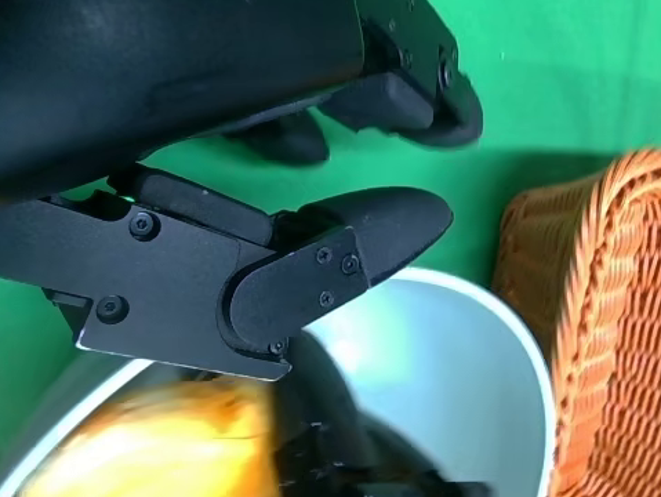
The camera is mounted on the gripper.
Between the point at (204, 239) and the point at (396, 152), the one lying at greater depth is the point at (396, 152).
Seen from the camera, the point at (54, 283) lies at a depth of 9.9 centimeters.
The scene depth at the point at (44, 323) is 19.2 centimeters.
Measured from the camera, the closer of the point at (545, 390) and the point at (79, 322) is the point at (79, 322).
The estimated depth of the point at (442, 438) from the camera is 25.5 centimeters.
